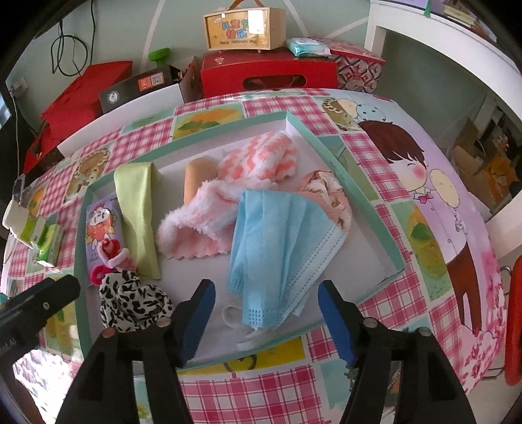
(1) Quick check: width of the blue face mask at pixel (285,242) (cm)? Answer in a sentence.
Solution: To grasp the blue face mask at pixel (285,242), the gripper must open about 6.5cm.
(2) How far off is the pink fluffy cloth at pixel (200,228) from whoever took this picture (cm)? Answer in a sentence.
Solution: The z-distance from the camera to the pink fluffy cloth at pixel (200,228) is 13.8cm.
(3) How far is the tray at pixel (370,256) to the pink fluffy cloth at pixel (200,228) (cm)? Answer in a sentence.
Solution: The vector from the tray at pixel (370,256) to the pink fluffy cloth at pixel (200,228) has a length of 14.6cm.
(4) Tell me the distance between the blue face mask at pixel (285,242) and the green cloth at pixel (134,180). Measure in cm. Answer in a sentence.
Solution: A string stretched from the blue face mask at pixel (285,242) to the green cloth at pixel (134,180) would measure 14.9cm.
